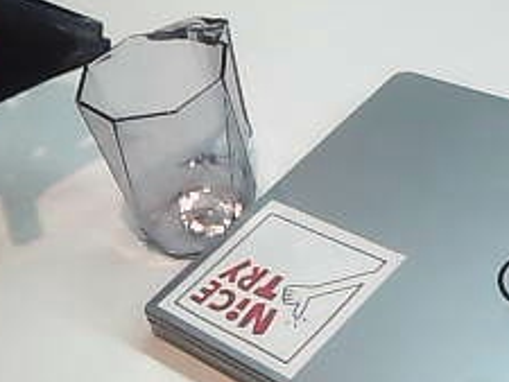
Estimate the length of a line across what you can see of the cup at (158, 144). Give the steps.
Actual size ~ 8.1 cm
Edges: (102, 157), (250, 125)
Size in the image = sqrt((250 - 102)**2 + (157 - 125)**2) = 151 px
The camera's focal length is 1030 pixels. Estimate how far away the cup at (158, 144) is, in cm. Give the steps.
Distance from the camera = focal length * actual size / size in the image = 1030 * 8.1 / 151 = 55.3 cm
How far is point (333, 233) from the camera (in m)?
0.528
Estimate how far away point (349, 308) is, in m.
0.489
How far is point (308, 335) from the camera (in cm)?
48.3
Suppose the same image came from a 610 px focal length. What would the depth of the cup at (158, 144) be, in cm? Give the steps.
Distance from the camera = focal length * actual size / size in the image = 610 * 8.1 / 151 = 32.7 cm
